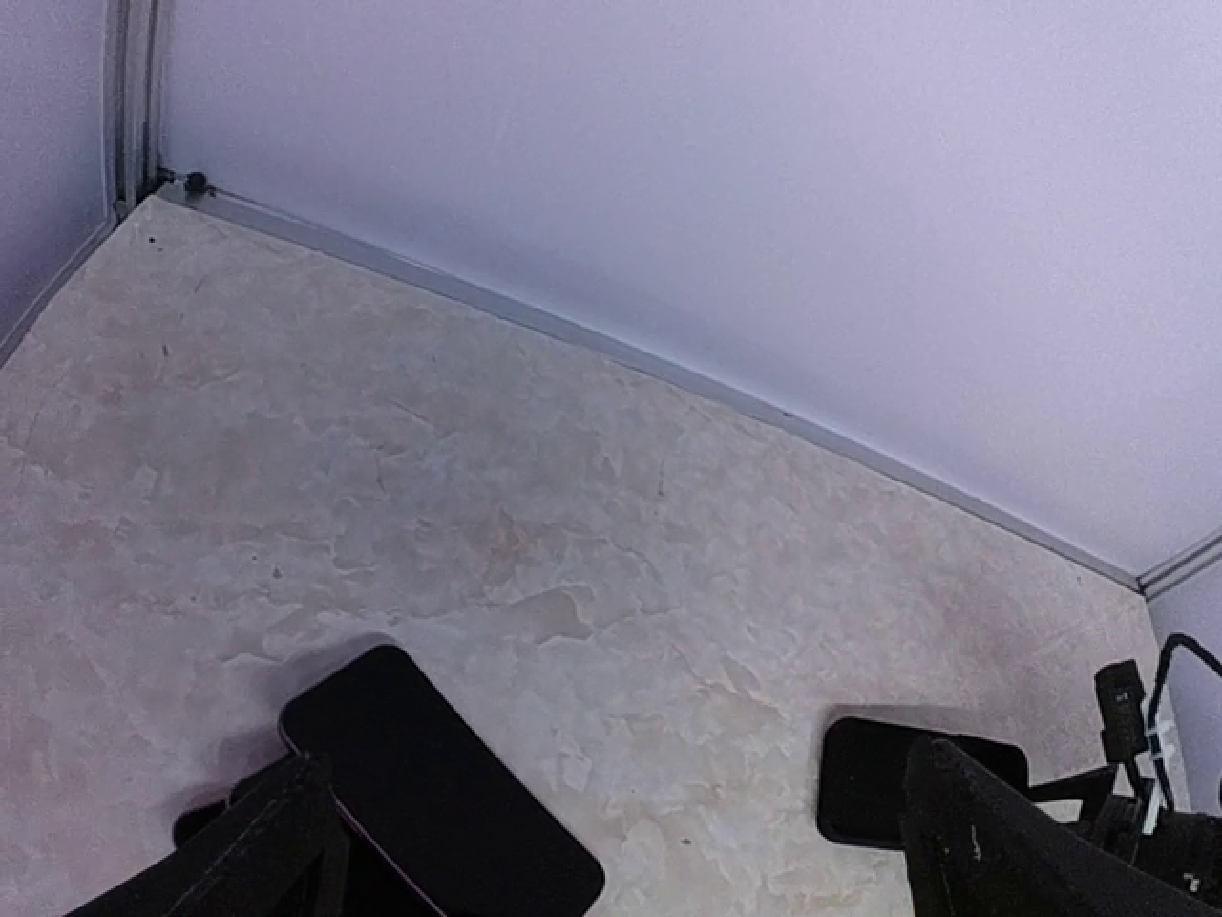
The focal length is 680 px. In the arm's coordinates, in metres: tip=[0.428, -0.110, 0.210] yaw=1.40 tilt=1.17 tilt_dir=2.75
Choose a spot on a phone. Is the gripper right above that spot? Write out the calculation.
Phone: at (426, 791)
Spot straight below the gripper: (416, 854)
Gap right in the picture ≈ 0.002 m
Gap up in the picture ≈ 0.027 m
Picture right, in the arm's axes = (cos(yaw), sin(yaw)) = (cos(1.40), sin(1.40)) = (0.170, 0.985)
Picture up, in the arm's axes = (-sin(yaw), cos(yaw)) = (-0.985, 0.170)
Move = gap right × picture right + gap up × picture up = 0.002 × (0.170, 0.985) + 0.027 × (-0.985, 0.170) = (-0.026, 0.007) m
New position = tip + move = (0.428, -0.110) + (-0.026, 0.007) = (0.402, -0.103) m
Distance to move = √((-0.026)² + 0.007²) = 0.027 m
Lined up (within 0.02 m)? 0.027 ≥ 0.02, so no
